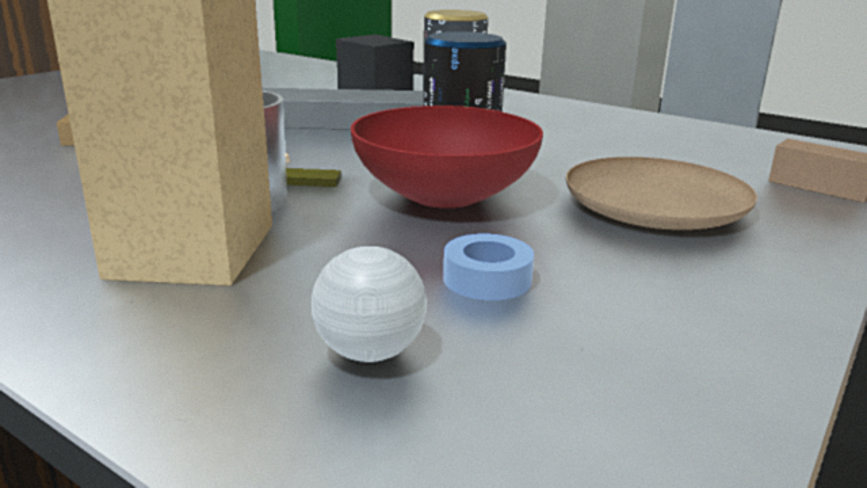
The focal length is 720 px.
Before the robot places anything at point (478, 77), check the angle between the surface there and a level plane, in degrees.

90

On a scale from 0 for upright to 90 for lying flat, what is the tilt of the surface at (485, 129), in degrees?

22

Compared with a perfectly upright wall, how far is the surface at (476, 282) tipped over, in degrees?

0

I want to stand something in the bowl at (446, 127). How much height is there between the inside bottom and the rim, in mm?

49

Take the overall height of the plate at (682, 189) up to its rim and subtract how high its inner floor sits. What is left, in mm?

13

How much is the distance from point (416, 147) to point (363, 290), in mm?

311

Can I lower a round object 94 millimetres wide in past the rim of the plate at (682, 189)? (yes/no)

Yes.

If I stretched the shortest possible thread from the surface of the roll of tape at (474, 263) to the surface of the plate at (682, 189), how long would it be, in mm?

102

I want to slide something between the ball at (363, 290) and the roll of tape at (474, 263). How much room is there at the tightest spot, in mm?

53

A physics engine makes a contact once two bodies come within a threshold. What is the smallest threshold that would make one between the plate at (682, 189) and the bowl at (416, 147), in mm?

33

